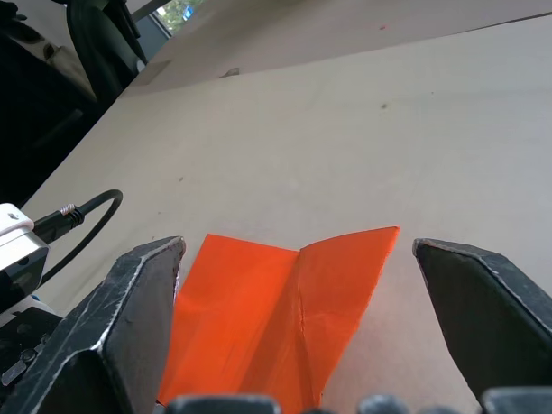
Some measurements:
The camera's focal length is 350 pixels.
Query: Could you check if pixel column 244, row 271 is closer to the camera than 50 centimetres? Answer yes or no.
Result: yes
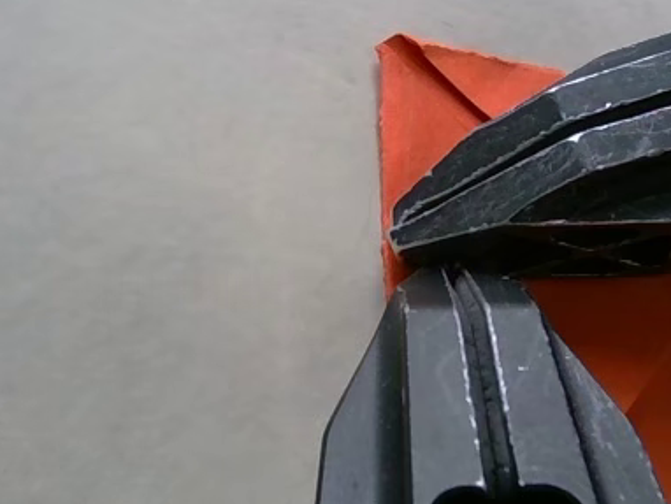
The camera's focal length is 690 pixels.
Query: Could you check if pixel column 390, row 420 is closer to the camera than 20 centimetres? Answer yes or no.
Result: yes
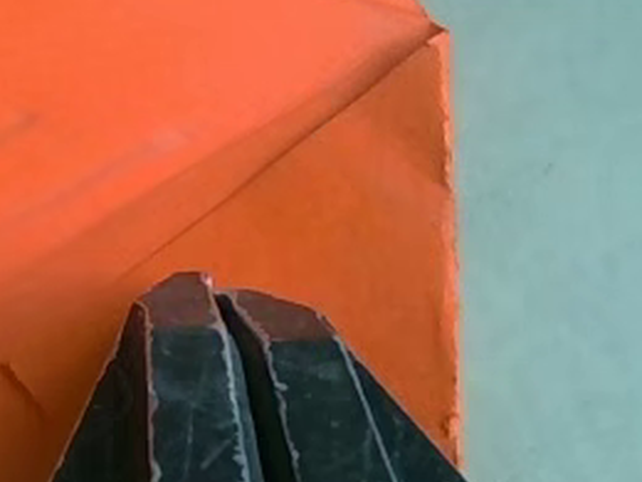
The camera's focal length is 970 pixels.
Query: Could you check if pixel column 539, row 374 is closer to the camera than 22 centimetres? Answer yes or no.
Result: yes
